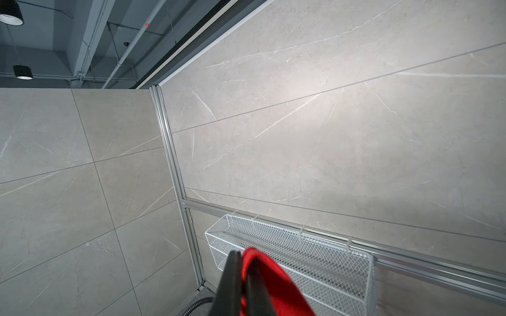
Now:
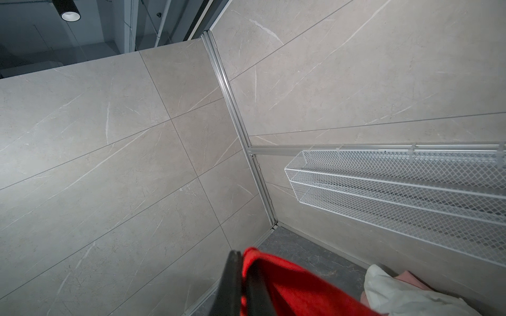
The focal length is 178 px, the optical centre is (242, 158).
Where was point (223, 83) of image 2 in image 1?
[165, 134]
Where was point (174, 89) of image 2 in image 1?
[106, 132]
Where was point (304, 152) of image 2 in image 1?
[228, 216]
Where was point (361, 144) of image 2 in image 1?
[271, 218]
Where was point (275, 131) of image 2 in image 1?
[207, 189]
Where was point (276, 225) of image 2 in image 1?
[202, 286]
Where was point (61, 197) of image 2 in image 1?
out of view
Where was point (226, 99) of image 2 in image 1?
[165, 149]
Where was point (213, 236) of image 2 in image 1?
[120, 302]
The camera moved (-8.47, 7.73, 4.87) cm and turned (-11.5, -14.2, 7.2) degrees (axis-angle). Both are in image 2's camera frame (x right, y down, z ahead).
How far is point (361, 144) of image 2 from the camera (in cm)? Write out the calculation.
Match in image 1: (271, 218)
Lens distortion: small
With the camera's turn undone = (271, 218) rotated by (11.5, 14.2, -7.2) degrees = (322, 176)
Disparity in x = 322 - 361 = -39 px
Pixels from centre = 322 - 242 = 80 px
Depth = (focal length * move right - pixels from centre * move ahead) / disparity = (178 * (-8.47) - 80 * 4.87) / (-39) = (-1507.66 - 389.6) / (-39) = -1897.26 / (-39) = 48.6 cm
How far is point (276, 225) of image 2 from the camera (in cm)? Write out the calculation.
Match in image 1: (202, 286)
Lens distortion: small, but non-square pixels can throw off triangulation
Depth by eye: about 98.6 cm
